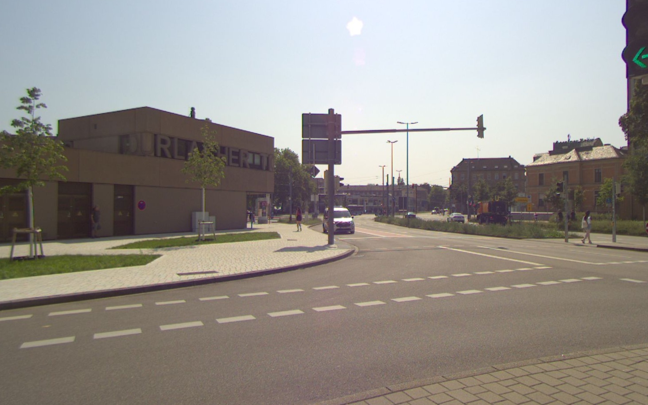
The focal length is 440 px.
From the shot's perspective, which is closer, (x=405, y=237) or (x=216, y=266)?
(x=216, y=266)

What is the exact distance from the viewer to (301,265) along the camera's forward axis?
463 inches

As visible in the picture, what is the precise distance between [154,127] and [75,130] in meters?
6.77

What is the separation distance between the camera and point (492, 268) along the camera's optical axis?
10246mm

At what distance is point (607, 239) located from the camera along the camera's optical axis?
1945 centimetres

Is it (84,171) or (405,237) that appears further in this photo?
(84,171)

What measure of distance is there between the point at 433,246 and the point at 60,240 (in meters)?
16.9

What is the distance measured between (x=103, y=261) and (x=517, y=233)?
22.2 metres

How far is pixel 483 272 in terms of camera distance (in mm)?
9557

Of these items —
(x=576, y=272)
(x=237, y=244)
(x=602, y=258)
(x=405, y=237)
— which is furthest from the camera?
(x=405, y=237)

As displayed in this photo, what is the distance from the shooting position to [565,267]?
10124 millimetres

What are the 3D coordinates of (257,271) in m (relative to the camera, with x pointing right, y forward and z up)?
(-1.59, 10.61, -1.60)

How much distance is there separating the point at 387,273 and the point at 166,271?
5.04 metres

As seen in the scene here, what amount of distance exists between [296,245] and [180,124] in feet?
55.0

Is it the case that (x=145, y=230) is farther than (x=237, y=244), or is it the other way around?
(x=145, y=230)

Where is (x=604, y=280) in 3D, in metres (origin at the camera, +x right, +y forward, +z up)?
(5.51, 8.25, -1.47)

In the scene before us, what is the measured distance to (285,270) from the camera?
1063cm

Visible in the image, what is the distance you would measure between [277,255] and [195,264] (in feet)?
8.81

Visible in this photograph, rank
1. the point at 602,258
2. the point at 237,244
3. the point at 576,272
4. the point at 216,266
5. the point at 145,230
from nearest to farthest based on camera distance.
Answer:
the point at 576,272 < the point at 216,266 < the point at 602,258 < the point at 237,244 < the point at 145,230

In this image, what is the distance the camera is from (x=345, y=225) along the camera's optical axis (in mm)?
30224

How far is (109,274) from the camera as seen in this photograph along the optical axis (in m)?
10.1

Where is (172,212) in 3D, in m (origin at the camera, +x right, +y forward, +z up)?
(-9.82, 29.01, -0.60)

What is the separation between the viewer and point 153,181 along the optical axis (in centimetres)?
2768
